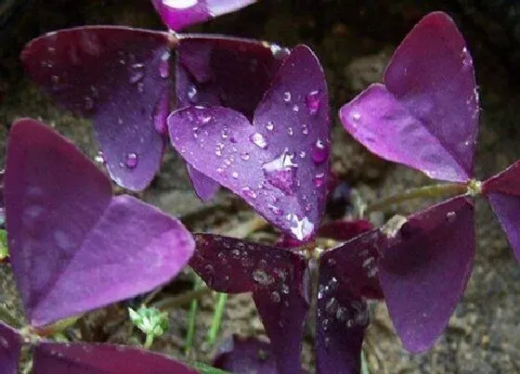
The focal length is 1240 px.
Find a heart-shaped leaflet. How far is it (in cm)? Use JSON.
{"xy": [80, 230], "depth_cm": 20.1}
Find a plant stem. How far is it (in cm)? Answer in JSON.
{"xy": [419, 194], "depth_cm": 25.0}
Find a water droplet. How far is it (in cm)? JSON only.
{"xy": [281, 173], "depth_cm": 21.7}
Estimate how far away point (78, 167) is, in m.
0.197
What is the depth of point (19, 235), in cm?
20.3
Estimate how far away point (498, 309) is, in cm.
29.0
